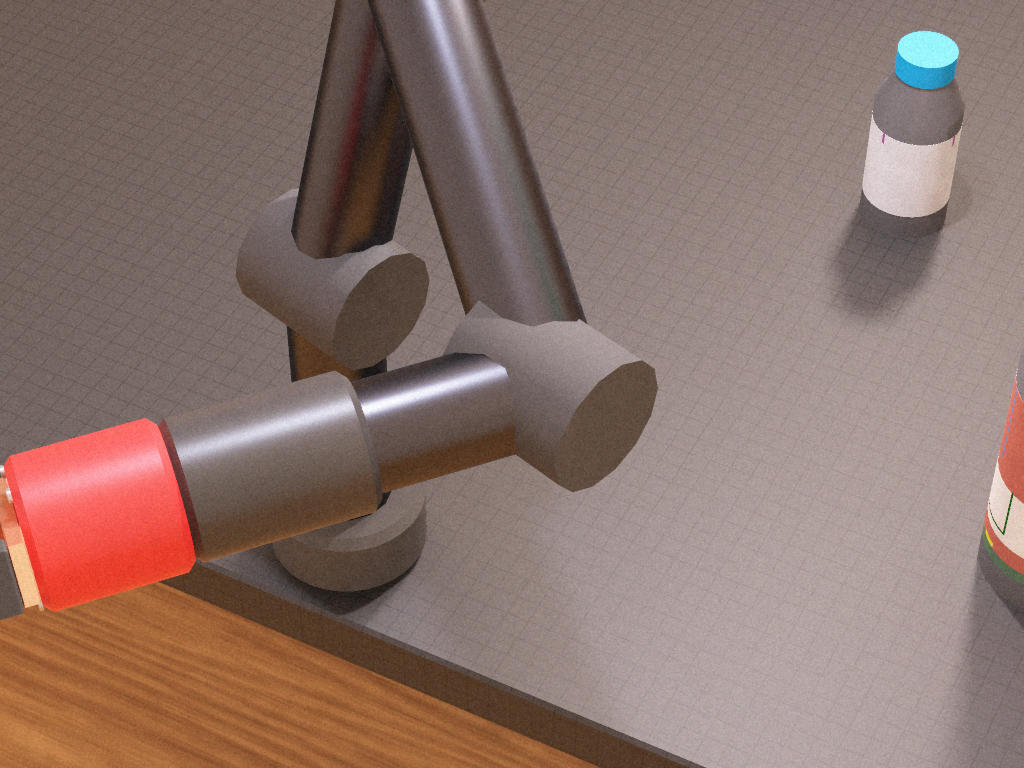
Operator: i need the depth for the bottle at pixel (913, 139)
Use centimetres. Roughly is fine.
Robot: 119
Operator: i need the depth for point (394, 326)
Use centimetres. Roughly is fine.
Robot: 98
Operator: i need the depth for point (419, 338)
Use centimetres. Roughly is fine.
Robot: 118
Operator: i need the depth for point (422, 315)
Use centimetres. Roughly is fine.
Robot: 120
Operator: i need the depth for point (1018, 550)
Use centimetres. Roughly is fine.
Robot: 104
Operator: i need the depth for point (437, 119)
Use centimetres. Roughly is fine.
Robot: 86
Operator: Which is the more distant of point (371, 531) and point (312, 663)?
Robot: point (312, 663)
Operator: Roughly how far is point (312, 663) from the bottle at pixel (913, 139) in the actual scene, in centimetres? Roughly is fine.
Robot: 79
